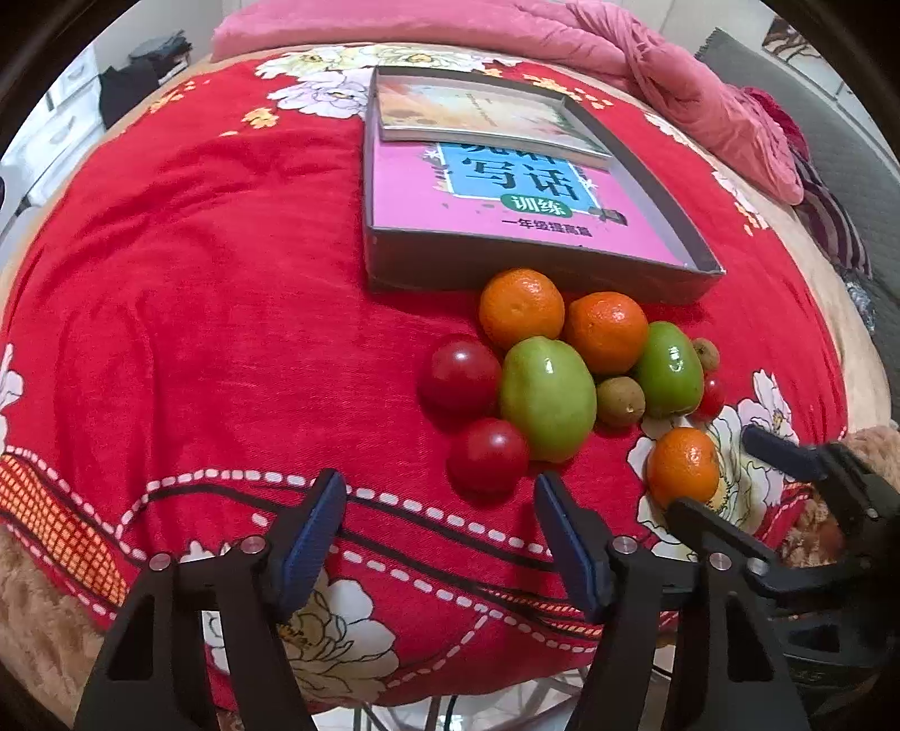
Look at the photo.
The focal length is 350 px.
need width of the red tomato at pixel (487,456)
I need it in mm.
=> 32 millimeters.
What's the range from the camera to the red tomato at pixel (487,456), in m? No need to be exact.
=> 0.12 meters.
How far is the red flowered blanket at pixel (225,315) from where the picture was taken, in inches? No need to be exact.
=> 5 inches.
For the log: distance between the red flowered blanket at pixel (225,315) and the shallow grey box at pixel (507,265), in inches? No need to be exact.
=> 5 inches.
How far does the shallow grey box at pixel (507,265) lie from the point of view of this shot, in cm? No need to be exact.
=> 15 centimeters.
